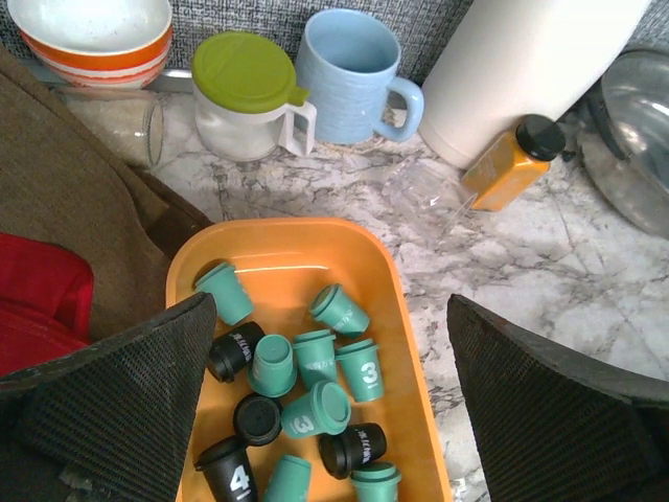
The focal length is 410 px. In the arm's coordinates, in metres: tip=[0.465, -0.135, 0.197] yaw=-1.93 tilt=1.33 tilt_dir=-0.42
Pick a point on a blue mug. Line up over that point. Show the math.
Blue mug: pixel (350, 73)
Where the gripper would land: (269, 368)
Gap right in the image ~ 0.047 m
Gap up in the image ~ 0.239 m
Image right, in the arm's axes = (cos(yaw), sin(yaw)) = (cos(-1.93), sin(-1.93)) = (-0.352, -0.936)
Image up, in the arm's axes = (-sin(yaw), cos(yaw)) = (0.936, -0.352)
Move = gap right * image right + gap up * image up = 0.047 * (-0.352, -0.936) + 0.239 * (0.936, -0.352) = (0.207, -0.128) m
Goal = tip + move = (0.465, -0.135) + (0.207, -0.128) = (0.672, -0.263) m
Length of the move = sqrt(0.207**2 + (-0.128)**2) = 0.243 m
Lined up before moving (within 0.02 m)? 0.243 >= 0.02, so no
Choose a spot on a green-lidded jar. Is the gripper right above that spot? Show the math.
Green-lidded jar: pixel (246, 94)
Where the gripper would land: (269, 368)
Gap right in the image ~ -0.036 m
Gap up in the image ~ 0.204 m
Image right, in the arm's axes = (cos(yaw), sin(yaw)) = (cos(-1.93), sin(-1.93)) = (-0.352, -0.936)
Image up, in the arm's axes = (-sin(yaw), cos(yaw)) = (0.936, -0.352)
Move = gap right * image right + gap up * image up = -0.036 * (-0.352, -0.936) + 0.204 * (0.936, -0.352) = (0.204, -0.038) m
Goal = tip + move = (0.465, -0.135) + (0.204, -0.038) = (0.669, -0.173) m
Length of the move = sqrt(0.204**2 + (-0.038)**2) = 0.208 m
Lined up (within 0.02 m)? 0.208 >= 0.02, so no
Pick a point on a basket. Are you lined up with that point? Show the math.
Basket: pixel (282, 256)
Where the gripper would land: (269, 368)
Gap right in the image ~ 0.008 m
Gap up in the image ~ 0.097 m
Image right, in the arm's axes = (cos(yaw), sin(yaw)) = (cos(-1.93), sin(-1.93)) = (-0.352, -0.936)
Image up, in the arm's axes = (-sin(yaw), cos(yaw)) = (0.936, -0.352)
Move = gap right * image right + gap up * image up = 0.008 * (-0.352, -0.936) + 0.097 * (0.936, -0.352) = (0.088, -0.042) m
Goal = tip + move = (0.465, -0.135) + (0.088, -0.042) = (0.553, -0.177) m
Length of the move = sqrt(0.088**2 + (-0.042)**2) = 0.098 m
Lined up (within 0.02 m)? 0.098 >= 0.02, so no
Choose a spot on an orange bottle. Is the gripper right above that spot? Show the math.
Orange bottle: pixel (507, 167)
Where the gripper would land: (269, 368)
Gap right in the image ~ 0.204 m
Gap up in the image ~ 0.185 m
Image right, in the arm's axes = (cos(yaw), sin(yaw)) = (cos(-1.93), sin(-1.93)) = (-0.352, -0.936)
Image up, in the arm's axes = (-sin(yaw), cos(yaw)) = (0.936, -0.352)
Move = gap right * image right + gap up * image up = 0.204 * (-0.352, -0.936) + 0.185 * (0.936, -0.352) = (0.101, -0.256) m
Goal = tip + move = (0.465, -0.135) + (0.101, -0.256) = (0.566, -0.391) m
Length of the move = sqrt(0.101**2 + (-0.256)**2) = 0.275 m
Lined up (within 0.02 m)? 0.275 >= 0.02, so no
